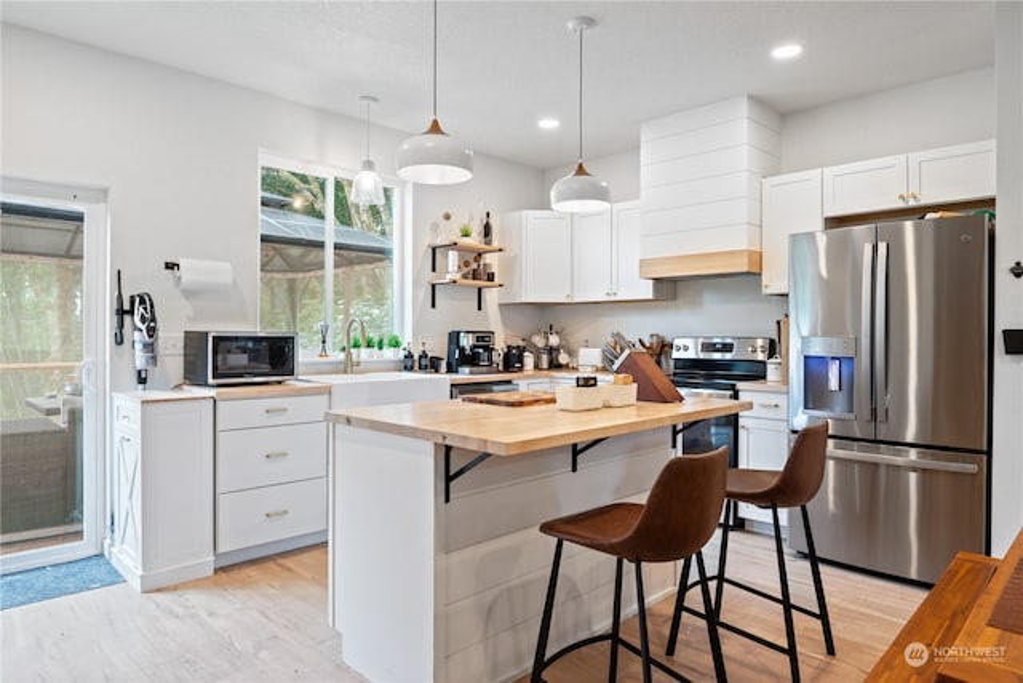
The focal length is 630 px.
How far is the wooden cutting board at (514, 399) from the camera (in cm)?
260.7
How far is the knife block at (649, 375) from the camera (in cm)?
273.2
